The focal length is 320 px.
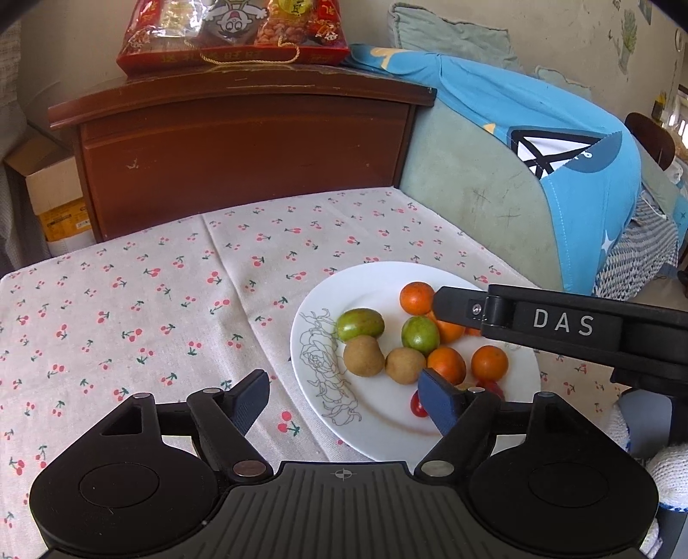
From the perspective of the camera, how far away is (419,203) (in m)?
0.441

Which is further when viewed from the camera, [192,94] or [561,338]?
[192,94]

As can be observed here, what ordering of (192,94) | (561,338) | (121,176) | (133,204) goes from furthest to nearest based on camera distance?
(133,204) → (121,176) → (192,94) → (561,338)

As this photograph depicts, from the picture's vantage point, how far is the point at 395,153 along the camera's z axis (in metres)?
0.450

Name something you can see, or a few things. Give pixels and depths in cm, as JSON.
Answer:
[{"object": "cherry-print tablecloth", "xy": [142, 301], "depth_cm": 24.3}, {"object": "wooden cabinet", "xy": [241, 150], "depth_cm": 34.1}, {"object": "red snack bag", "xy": [232, 34], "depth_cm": 36.3}, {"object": "blue cloth", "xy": [559, 142], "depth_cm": 24.9}, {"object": "white plate", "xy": [379, 425], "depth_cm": 19.0}]

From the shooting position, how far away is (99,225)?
0.312 metres

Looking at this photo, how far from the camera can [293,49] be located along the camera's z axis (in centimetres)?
41.3

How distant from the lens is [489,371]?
0.218 m

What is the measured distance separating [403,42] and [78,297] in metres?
0.709

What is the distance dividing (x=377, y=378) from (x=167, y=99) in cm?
33.6

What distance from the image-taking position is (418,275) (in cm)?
30.7

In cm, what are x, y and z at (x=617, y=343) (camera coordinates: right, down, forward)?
(8.8, 1.5, 7.5)

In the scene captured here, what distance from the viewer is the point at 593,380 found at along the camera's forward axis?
0.245 meters

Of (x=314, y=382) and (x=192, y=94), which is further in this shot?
(x=192, y=94)

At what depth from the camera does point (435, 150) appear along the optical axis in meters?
0.417

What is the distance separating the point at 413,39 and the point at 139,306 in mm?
687

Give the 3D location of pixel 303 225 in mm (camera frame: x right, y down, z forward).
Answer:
(-46, -81, 355)

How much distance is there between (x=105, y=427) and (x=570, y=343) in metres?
0.148
